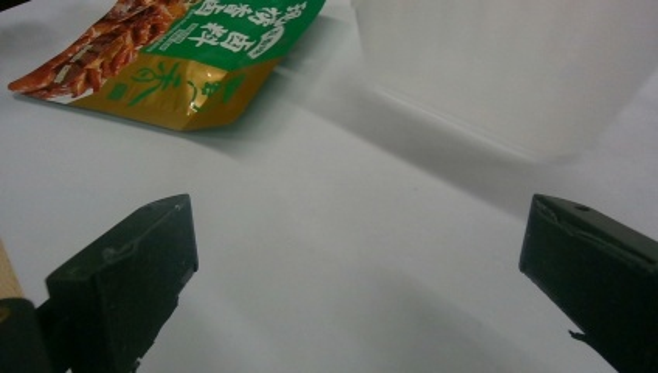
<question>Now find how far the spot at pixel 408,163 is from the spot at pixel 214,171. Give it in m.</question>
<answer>Approximately 0.108 metres.</answer>
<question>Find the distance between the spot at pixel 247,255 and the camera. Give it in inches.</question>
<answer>The spot at pixel 247,255 sits about 6.2 inches away.</answer>
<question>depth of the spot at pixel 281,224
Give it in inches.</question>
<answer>It's about 6.5 inches away.</answer>
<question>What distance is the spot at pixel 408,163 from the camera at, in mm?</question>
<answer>That's 176 millimetres.</answer>
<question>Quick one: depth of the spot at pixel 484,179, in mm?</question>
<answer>Roughly 165 millimetres from the viewpoint.</answer>
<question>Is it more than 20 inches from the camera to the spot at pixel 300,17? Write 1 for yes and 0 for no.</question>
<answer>0</answer>
